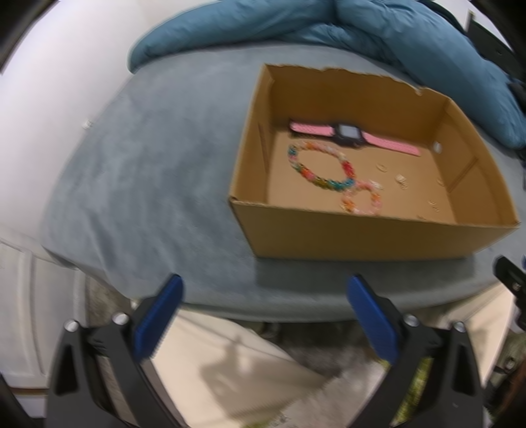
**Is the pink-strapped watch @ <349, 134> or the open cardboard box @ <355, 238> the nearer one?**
open cardboard box

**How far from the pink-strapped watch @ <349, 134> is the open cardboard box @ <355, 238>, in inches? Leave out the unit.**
7.6

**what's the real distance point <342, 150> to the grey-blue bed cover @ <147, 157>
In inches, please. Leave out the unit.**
12.3

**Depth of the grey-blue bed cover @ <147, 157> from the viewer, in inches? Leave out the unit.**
11.7

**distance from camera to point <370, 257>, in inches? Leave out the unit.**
6.8

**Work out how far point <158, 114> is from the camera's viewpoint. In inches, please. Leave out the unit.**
14.0

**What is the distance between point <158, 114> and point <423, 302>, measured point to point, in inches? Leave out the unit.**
22.3

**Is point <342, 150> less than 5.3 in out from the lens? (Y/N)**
N

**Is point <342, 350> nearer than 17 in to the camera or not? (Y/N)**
N

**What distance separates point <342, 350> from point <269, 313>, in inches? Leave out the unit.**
23.2

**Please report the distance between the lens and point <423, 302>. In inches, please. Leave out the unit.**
6.8

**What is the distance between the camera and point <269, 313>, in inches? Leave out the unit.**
8.2

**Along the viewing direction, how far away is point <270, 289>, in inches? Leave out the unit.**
8.0

